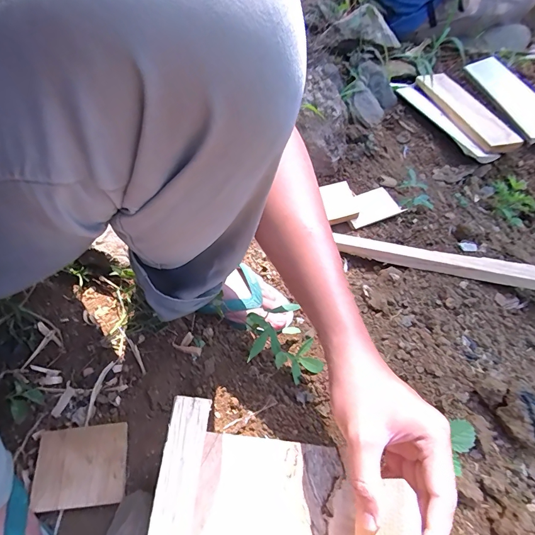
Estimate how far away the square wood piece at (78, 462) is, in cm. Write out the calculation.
Opposite edges: (34, 469), (126, 469)
True size ≈ 10.3 cm
Size in the image = 126 − 34 = 92 px
Focal length ≈ 360 px
Depth = focal length × true size ÷ size in the image = 360 × 10.3 ÷ 92 = 40.3 cm
